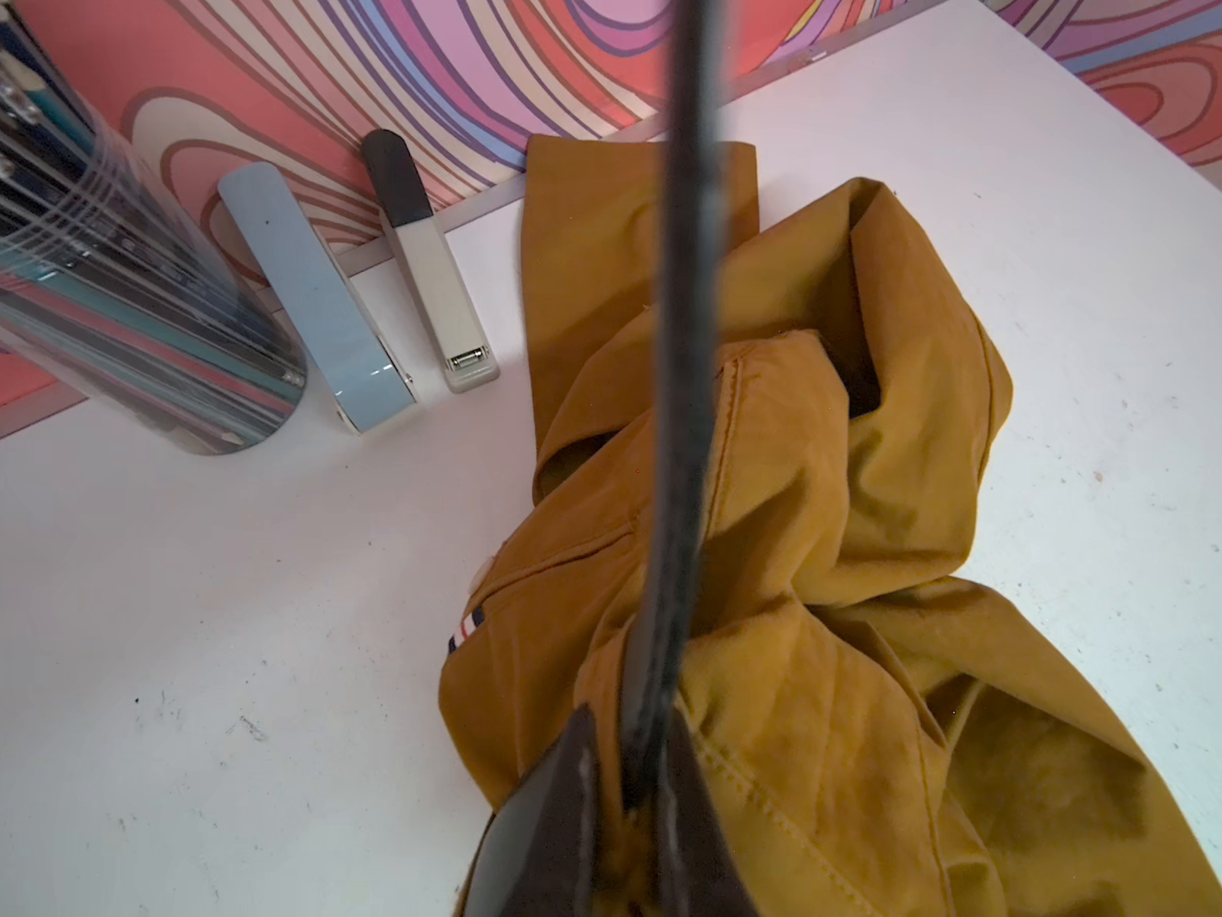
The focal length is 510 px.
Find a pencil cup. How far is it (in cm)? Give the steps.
Position in the image: (108, 291)
Edge pixels: (60, 378), (170, 195)
Size in the image = √((170 - 60)² + (378 - 195)²) = 214 px
True size ≈ 8.5 cm
Distance from the camera = focal length · true size / size in the image = 510 · 8.5 / 214 = 20.3 cm
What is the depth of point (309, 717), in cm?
25.4
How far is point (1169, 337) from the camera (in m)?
0.389
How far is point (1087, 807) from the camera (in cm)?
24.1
